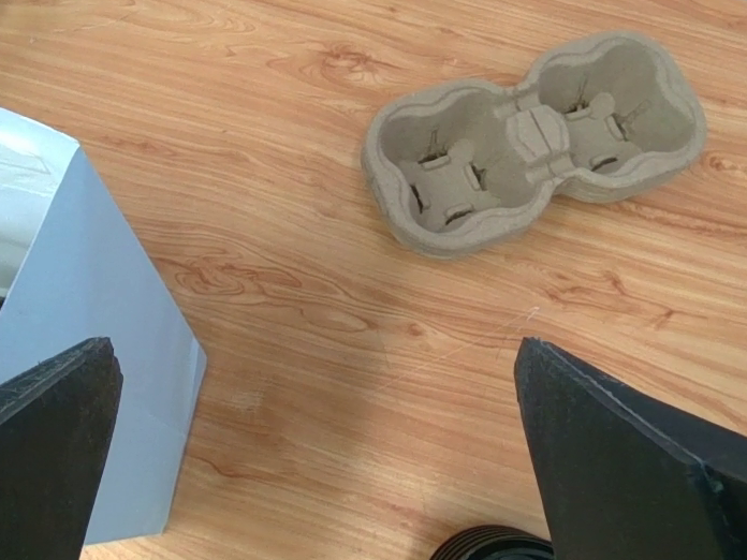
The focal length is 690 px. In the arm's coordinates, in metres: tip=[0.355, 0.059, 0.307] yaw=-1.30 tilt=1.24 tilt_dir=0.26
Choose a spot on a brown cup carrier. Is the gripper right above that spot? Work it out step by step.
Brown cup carrier: pixel (528, 143)
Spot straight below the gripper: (302, 472)
Error right in the image ≈ 0.136 m
Error up in the image ≈ 0.190 m
Image right, in the arm's axes = (cos(yaw), sin(yaw)) = (cos(-1.30), sin(-1.30)) = (0.267, -0.964)
Image up, in the arm's axes = (-sin(yaw), cos(yaw)) = (0.964, 0.267)
Move = error right × image right + error up × image up = 0.136 × (0.267, -0.964) + 0.190 × (0.964, 0.267) = (0.219, -0.080) m
Target = tip + move = (0.355, 0.059) + (0.219, -0.080) = (0.574, -0.021) m
Distance to move = √(0.219² + (-0.080)²) = 0.233 m
Lined up (within 0.02 m)? 0.233 ≥ 0.02, so no
